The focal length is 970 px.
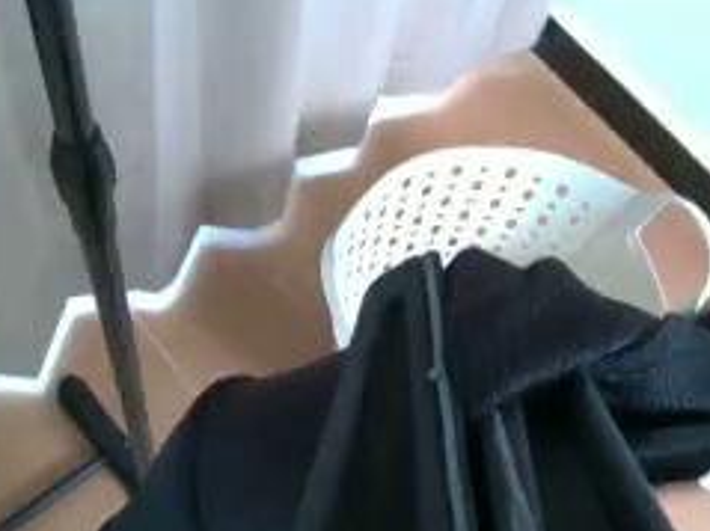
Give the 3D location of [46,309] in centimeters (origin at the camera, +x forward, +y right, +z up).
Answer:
(129.7, -41.1, -6.1)

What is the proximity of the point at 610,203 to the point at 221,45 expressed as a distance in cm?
52.2

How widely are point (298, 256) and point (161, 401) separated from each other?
1.010 feet

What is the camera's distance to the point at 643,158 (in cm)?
164.1

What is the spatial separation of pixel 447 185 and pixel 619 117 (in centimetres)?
50.5

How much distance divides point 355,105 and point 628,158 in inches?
19.62

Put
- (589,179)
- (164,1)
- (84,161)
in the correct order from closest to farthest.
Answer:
(84,161), (164,1), (589,179)

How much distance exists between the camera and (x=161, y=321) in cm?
142.4

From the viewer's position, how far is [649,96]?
157.1cm

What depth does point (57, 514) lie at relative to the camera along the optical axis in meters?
1.272

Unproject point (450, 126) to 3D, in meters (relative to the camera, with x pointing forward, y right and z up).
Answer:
(1.648, 0.157, 0.231)

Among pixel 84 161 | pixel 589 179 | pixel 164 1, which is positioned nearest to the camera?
pixel 84 161

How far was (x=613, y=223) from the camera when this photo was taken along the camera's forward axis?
1256 millimetres

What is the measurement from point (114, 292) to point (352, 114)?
0.812 metres

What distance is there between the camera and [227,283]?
4.808 ft

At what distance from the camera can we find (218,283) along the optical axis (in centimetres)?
146.4

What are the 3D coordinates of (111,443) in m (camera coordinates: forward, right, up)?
(1.296, -0.328, -0.240)

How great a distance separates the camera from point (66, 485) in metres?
1.280

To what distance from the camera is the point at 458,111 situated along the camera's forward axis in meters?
1.667

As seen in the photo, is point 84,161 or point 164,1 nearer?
point 84,161

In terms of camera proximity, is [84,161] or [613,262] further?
[613,262]

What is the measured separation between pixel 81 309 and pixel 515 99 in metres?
0.807
